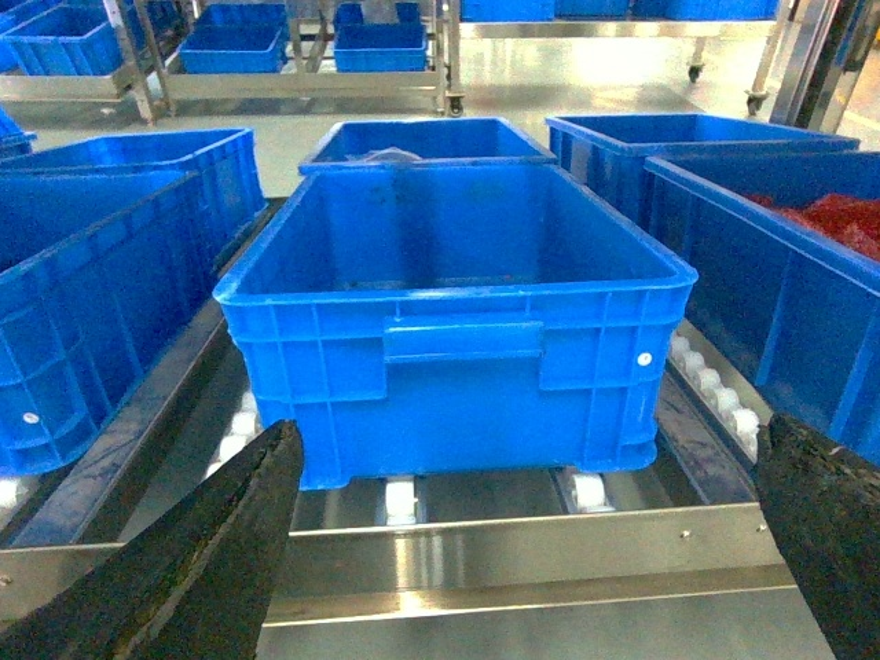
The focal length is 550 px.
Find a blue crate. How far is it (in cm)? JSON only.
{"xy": [444, 319], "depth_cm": 35.9}
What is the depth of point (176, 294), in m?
0.681
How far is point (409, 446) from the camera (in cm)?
42.2
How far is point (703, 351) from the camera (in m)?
0.670
